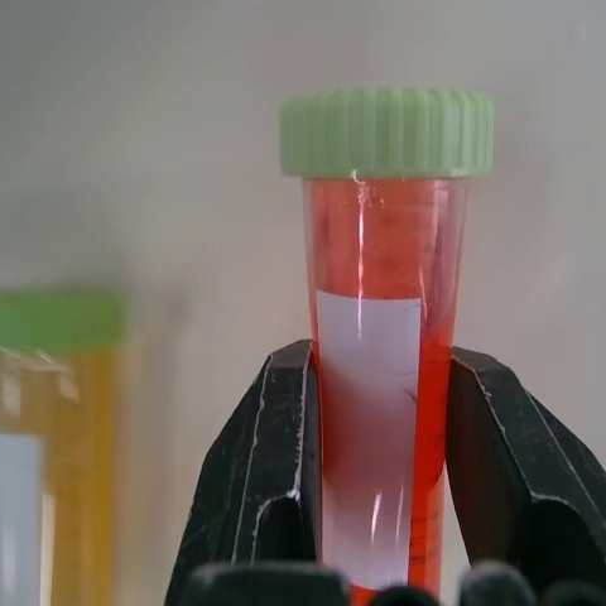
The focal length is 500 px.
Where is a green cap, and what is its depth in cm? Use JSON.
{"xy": [370, 133], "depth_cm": 7.0}
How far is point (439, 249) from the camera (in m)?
0.077
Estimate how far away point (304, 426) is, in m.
0.069
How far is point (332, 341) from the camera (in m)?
0.082
